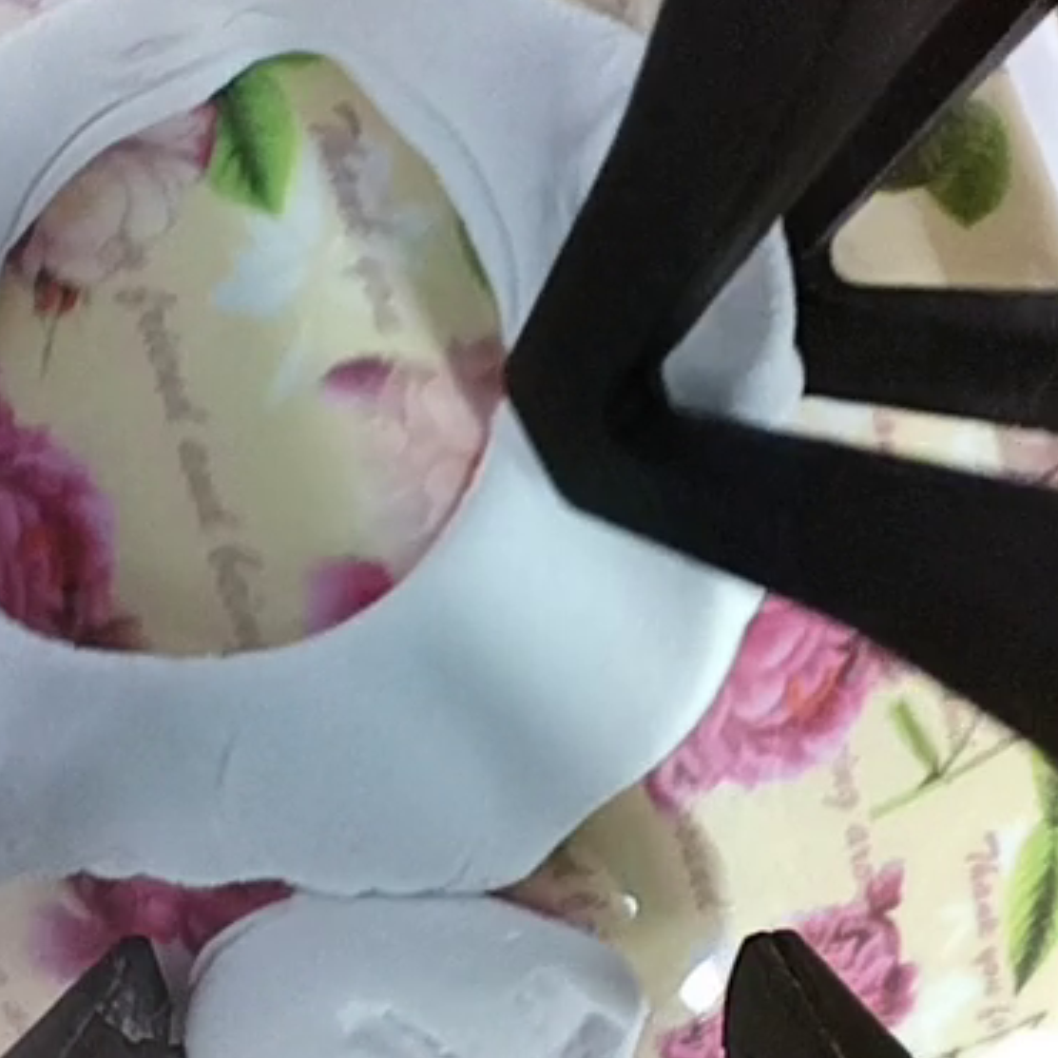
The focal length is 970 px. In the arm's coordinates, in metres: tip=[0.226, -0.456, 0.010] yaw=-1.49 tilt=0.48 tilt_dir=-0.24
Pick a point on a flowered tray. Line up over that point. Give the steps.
Flowered tray: pixel (252, 280)
Going straight down, the gripper lands at: (462, 981)
Error right in the picture ≈ -0.021 m
Error up in the picture ≈ 0.074 m
Picture right, in the arm's axes = (cos(yaw), sin(yaw)) = (cos(-1.49), sin(-1.49)) = (0.081, -0.997)
Picture up, in the arm's axes = (-sin(yaw), cos(yaw)) = (0.997, 0.081)
Move = error right · picture right + error up · picture up = -0.021 · (0.081, -0.997) + 0.074 · (0.997, 0.081) = (0.072, 0.027) m
New position = tip + move = (0.226, -0.456) + (0.072, 0.027) = (0.298, -0.429) m
Length of the move = √(0.072² + 0.027²) = 0.077 m
Lined up before moving (within 0.02 m)? 0.077 ≥ 0.02, so no
